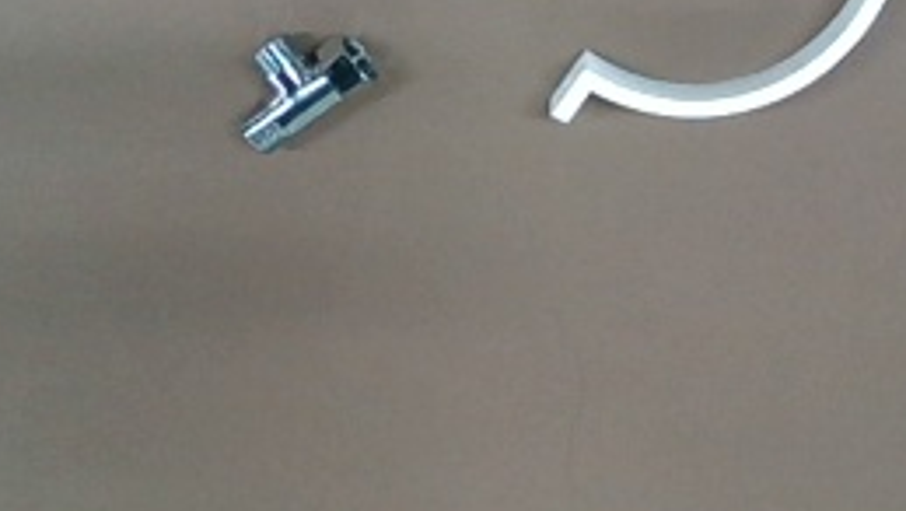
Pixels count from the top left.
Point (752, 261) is 0.000 meters above the table.
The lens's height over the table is 0.543 meters.
